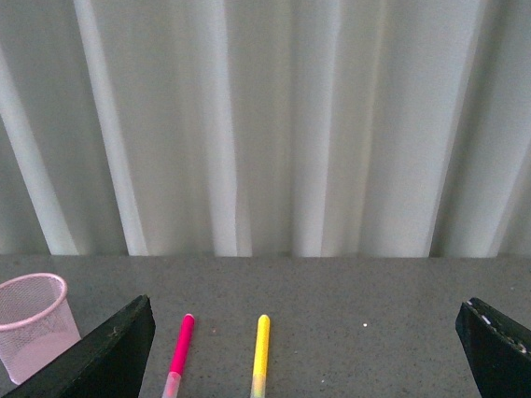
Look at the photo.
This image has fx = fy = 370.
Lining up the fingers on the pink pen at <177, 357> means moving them 11.7 centimeters left and 28.7 centimeters down.
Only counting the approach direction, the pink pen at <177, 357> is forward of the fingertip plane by 22.7 centimeters.
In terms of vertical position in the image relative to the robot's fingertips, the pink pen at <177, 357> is further down.
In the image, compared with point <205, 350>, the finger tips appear higher.
